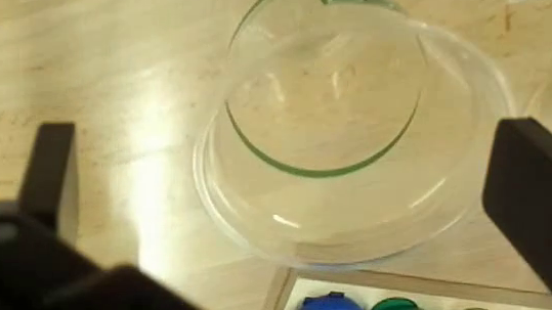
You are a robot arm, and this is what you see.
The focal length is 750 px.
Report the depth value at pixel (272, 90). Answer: ~33.4 cm
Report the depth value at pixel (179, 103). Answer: ~33.4 cm
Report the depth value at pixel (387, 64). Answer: ~33.1 cm
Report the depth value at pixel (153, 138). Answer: ~34.4 cm
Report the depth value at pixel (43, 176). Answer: ~12.6 cm
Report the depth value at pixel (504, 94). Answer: ~34.5 cm
